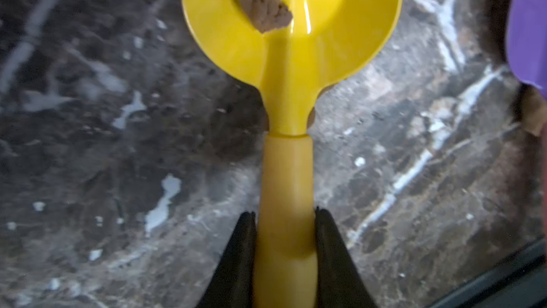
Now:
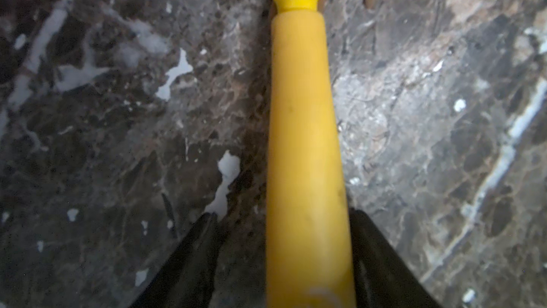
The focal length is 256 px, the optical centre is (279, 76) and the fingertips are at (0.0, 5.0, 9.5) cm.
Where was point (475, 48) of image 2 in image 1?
[380, 121]
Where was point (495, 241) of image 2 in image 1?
[368, 256]
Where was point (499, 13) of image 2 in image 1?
[404, 97]
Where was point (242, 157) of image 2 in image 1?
[183, 179]
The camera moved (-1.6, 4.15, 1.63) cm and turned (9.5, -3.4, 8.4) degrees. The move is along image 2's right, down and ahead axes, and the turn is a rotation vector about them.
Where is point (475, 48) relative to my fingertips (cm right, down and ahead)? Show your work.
In image 1: (380, 121)
Lens distortion: small
Without the rotation = (380, 121) rotated by (-9.5, 3.4, -8.4) degrees = (412, 150)
Disparity in y = 150 − 48 = 102 px
Pixels from centre = 150 − 76 = 74 px
Depth = (focal length × move down − pixels from centre × move ahead) ÷ disparity = (256 × 4.15 − 74 × 1.63) ÷ 102 = (1062.4 − 120.62) ÷ 102 = 941.78 ÷ 102 = 9.2 cm
Right of the camera = (x − centre x) × depth ÷ focal length = (475 − 279) × 9.2 ÷ 256 = 7.0 cm
Down from the camera = (y − centre y) × depth ÷ focal length = (48 − 76) × 9.2 ÷ 256 = -1.0 cm
From the fingertips = (right, down, depth) − fingertips = (7.0, -1.0, 9.2) − (0.0, 5.0, 9.5) = (7.0, -6.0, -0.3) cm
Between the fingers? no
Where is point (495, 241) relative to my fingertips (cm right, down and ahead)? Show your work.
In image 1: (368, 256)
Lens distortion: small, but non-square pixels can throw off triangulation
Depth ≈ 10.1 cm
Right of the camera ≈ 8.6 cm
Down from the camera ≈ 6.1 cm
From the fingertips = (right, down, depth) − fingertips = (8.6, 6.1, 10.1) − (0.0, 5.0, 9.5) = (8.6, 1.1, 0.6) cm
Between the fingers? no
